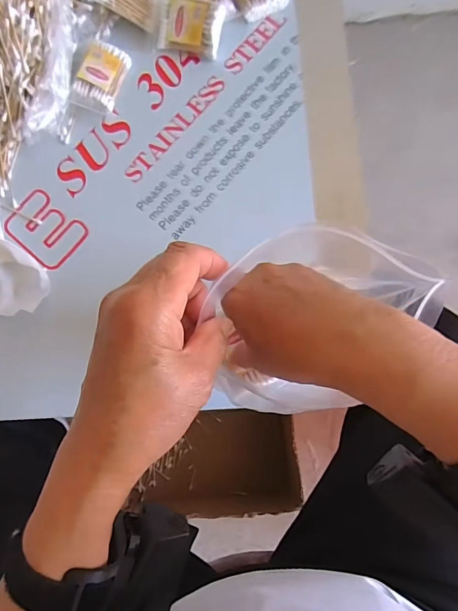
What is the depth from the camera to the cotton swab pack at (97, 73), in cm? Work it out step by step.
Edges: (112, 45), (87, 108)
Physical size across the line of sight ≈ 8.3 cm
Apparent size = √((112 - 87)² + (108 - 45)²) = 68 px
Focal length ≈ 410 px
Distance from the camera = focal length × physical size / apparent size = 410 × 8.3 / 68 = 50.0 cm
